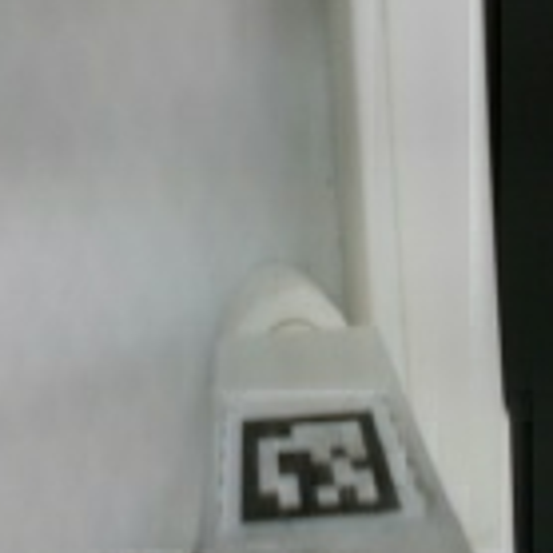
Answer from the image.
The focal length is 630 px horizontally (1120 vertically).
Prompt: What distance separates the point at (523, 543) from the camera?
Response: 6.6 inches.

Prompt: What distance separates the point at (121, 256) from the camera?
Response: 5.9 inches.

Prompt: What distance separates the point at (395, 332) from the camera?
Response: 5.2 inches.

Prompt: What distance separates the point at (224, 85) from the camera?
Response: 5.9 inches.

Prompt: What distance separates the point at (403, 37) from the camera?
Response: 5.0 inches.

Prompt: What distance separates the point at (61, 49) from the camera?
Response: 5.7 inches.

